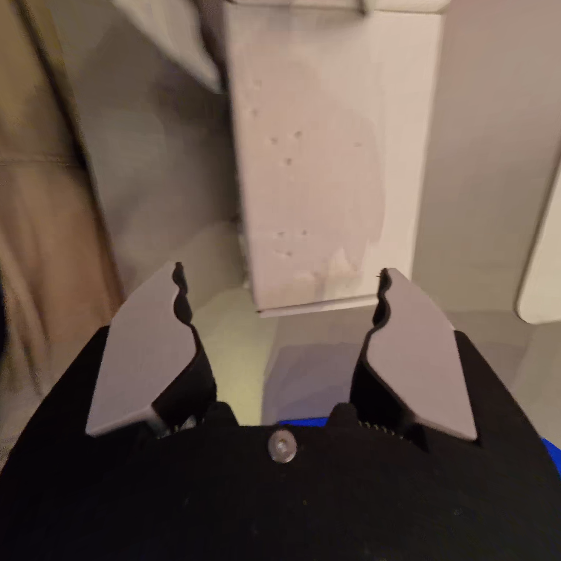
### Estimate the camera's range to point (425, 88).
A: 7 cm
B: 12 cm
B

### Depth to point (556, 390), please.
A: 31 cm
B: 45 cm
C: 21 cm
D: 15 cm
A

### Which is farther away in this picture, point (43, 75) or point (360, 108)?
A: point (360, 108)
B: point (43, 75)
B

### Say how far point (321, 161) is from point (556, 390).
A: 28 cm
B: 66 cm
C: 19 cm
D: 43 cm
D

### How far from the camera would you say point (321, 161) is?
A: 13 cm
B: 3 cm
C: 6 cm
A

